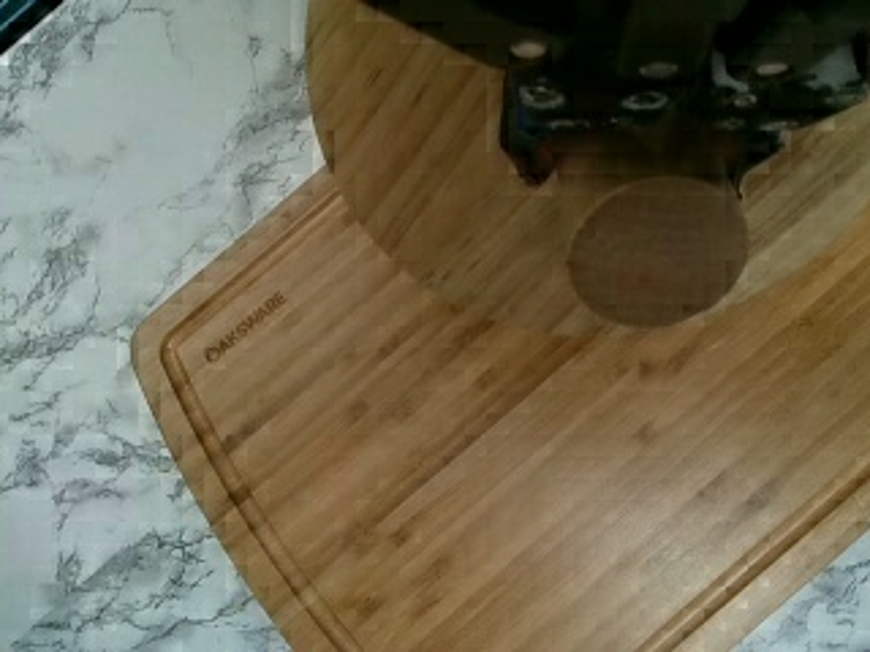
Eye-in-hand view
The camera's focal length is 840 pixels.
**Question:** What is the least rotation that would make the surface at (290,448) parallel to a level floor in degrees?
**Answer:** ~2 deg.

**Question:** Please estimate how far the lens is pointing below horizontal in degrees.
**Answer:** ~74 deg.

